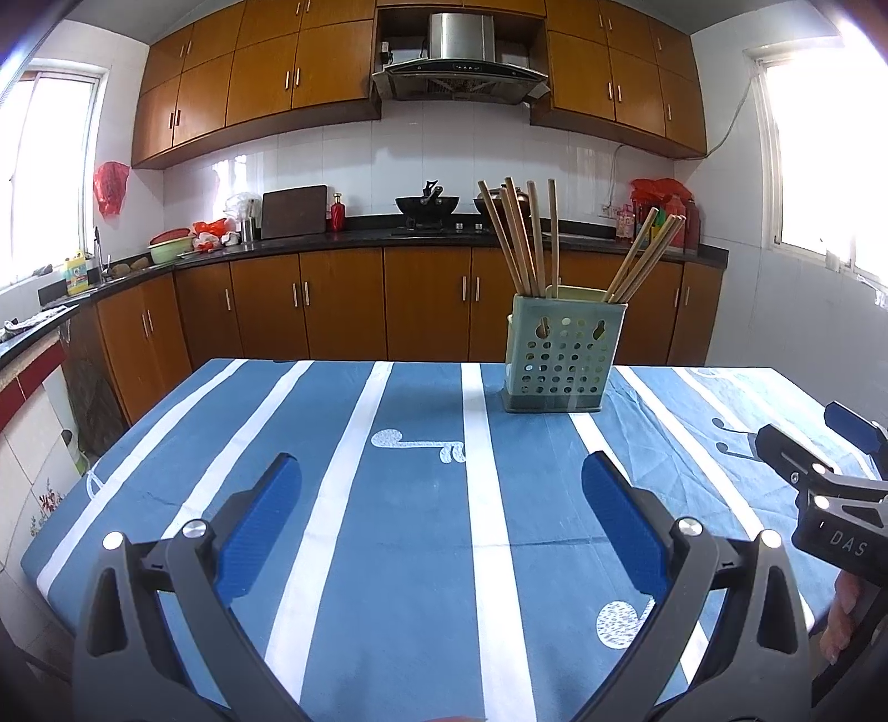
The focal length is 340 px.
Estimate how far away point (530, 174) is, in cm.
180.1
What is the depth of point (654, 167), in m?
1.759
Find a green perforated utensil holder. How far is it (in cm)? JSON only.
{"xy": [562, 342], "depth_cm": 37.1}
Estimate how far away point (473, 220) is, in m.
1.725
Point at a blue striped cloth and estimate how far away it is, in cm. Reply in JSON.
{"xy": [442, 570], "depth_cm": 21.3}
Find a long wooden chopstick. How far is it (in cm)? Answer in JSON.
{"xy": [630, 259], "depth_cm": 31.1}
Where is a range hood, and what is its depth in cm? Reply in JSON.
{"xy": [460, 69], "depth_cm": 117.7}
